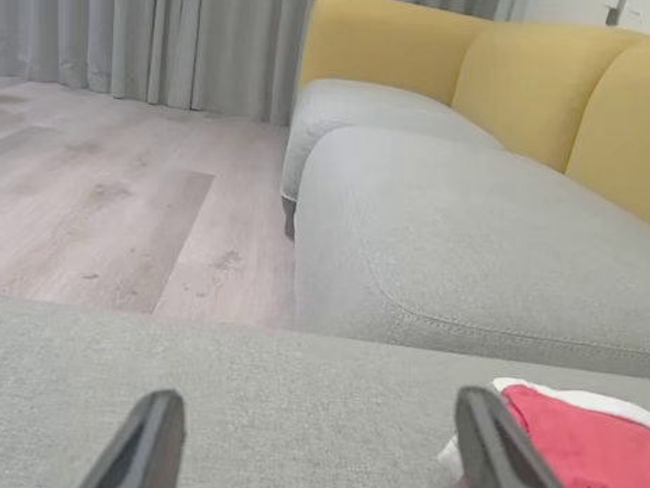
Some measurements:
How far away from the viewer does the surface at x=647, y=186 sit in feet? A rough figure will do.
around 4ft

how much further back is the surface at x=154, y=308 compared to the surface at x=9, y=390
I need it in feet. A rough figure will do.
around 3ft

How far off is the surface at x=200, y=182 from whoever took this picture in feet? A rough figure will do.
around 7ft

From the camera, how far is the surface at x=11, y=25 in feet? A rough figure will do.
around 11ft

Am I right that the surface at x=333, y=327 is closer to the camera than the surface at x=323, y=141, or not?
yes

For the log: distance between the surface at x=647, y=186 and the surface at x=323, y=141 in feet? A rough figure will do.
around 2ft

